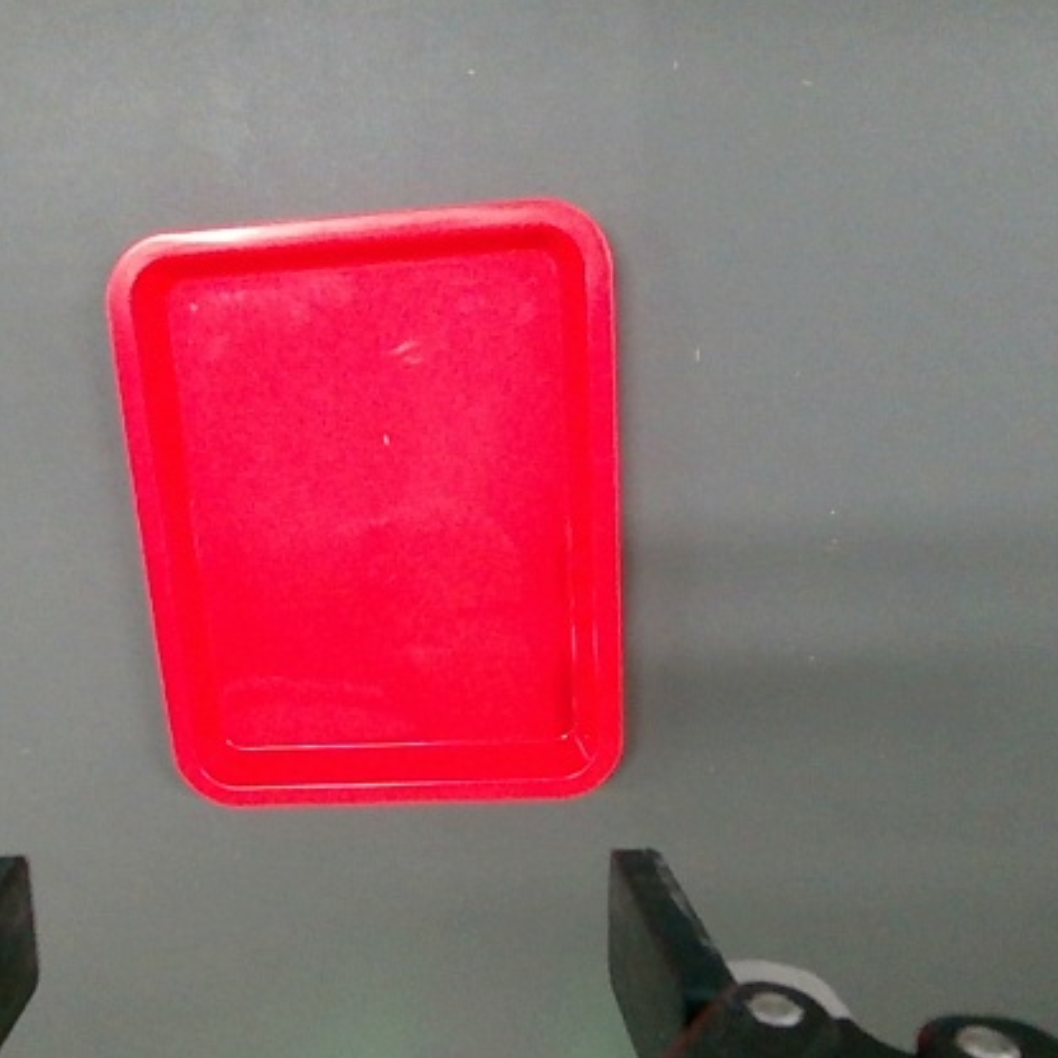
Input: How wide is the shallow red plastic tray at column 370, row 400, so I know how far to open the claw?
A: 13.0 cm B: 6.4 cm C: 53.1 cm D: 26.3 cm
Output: D
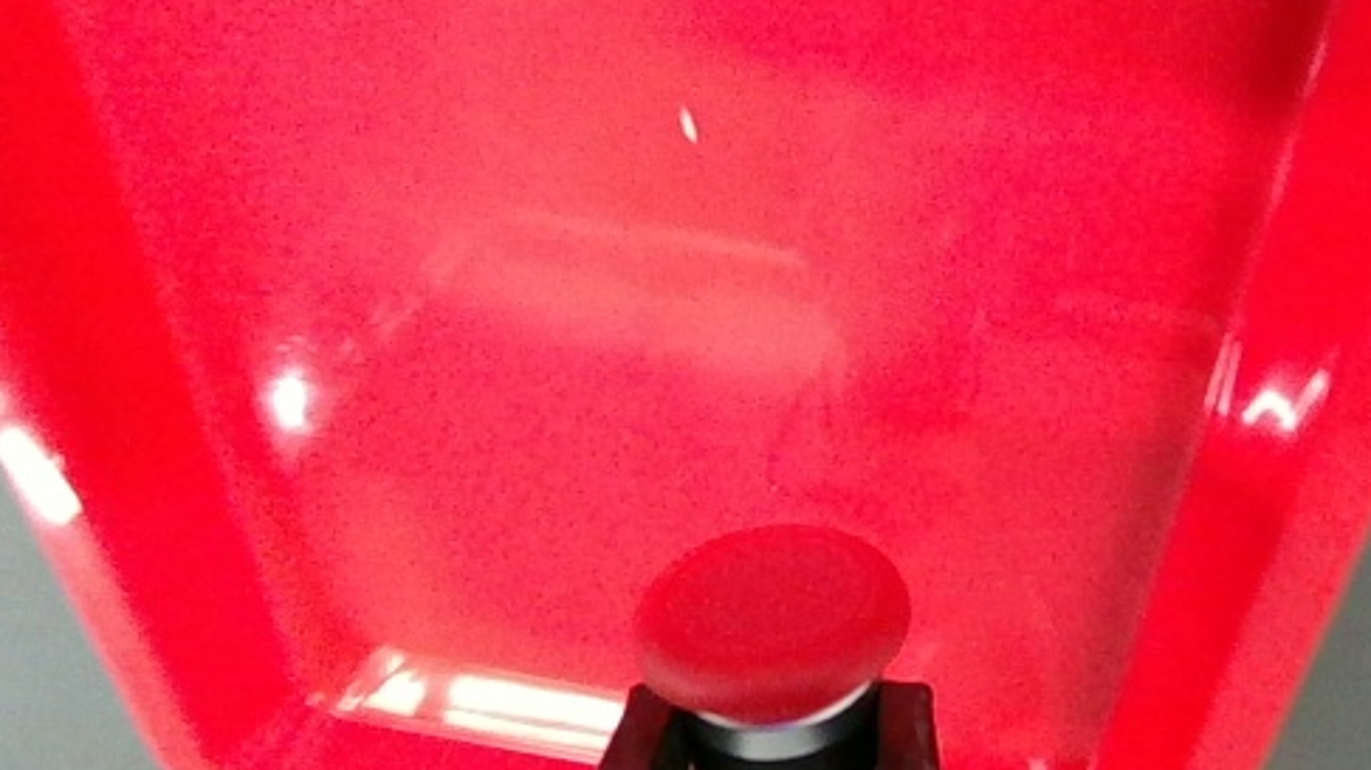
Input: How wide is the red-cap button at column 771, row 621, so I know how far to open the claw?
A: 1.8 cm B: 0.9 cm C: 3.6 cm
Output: C
